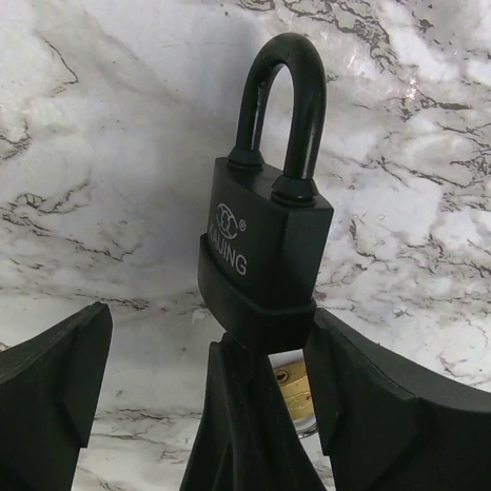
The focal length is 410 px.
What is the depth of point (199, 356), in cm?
20.7
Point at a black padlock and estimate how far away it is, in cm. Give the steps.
Position in the image: (262, 244)
Endpoints: (245, 345), (301, 36)
Span in pixels = sqrt((301 - 245)^2 + (345 - 36)^2) = 314 px
Real span ≈ 8.5 cm
Depth = focal length * real span / span in pixels = 410 * 8.5 / 314 = 11.1 cm
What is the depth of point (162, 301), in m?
0.185
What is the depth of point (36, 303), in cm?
17.7
